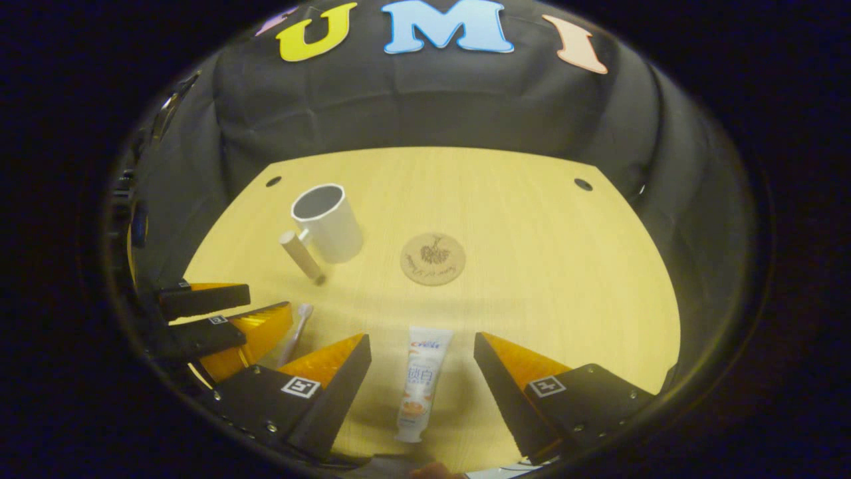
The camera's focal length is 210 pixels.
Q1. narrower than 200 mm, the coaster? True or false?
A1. True

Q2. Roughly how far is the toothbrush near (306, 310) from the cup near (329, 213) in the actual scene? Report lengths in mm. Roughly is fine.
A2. 134

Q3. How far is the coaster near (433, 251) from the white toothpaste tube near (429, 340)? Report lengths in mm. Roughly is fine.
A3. 136

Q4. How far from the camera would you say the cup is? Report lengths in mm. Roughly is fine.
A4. 215

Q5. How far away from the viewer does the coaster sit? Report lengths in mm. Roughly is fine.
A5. 284

